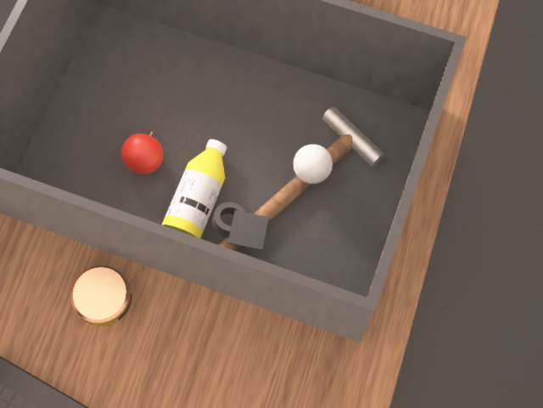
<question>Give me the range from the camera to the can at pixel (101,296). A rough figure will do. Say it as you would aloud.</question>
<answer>Four feet</answer>
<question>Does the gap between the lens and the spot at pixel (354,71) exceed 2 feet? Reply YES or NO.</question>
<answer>YES</answer>
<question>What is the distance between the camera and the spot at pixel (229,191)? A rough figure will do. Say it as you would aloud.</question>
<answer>Four feet</answer>
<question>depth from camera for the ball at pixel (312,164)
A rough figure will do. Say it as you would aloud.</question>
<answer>Four feet</answer>
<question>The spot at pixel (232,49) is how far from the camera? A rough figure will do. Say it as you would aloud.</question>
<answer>Five feet</answer>
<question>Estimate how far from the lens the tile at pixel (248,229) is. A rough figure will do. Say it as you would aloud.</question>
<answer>Four feet</answer>
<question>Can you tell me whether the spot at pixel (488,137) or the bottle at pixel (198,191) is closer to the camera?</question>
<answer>The bottle at pixel (198,191)</answer>
